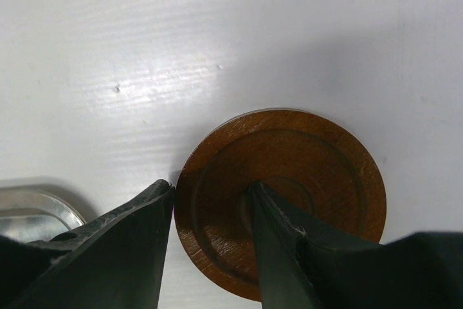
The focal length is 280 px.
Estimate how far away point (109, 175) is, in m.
0.161
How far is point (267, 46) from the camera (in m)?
0.138
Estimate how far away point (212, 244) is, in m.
0.153
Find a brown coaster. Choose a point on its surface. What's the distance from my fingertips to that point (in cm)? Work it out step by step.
Where the fingertips would meet: at (210, 187), depth ≈ 14.9 cm
Brown coaster: at (282, 147), depth ≈ 14.1 cm
Forward = object depth - fingertip depth = 14.1 - 14.9 = -0.8 cm
Right of the fingertips ≈ 3.7 cm
Down from the fingertips ≈ -2.1 cm
Total distance = sqrt(forward^2 + right^2 + down^2) = sqrt((-0.8)^2 + 3.7^2 + (-2.1)^2) = 4.3 cm
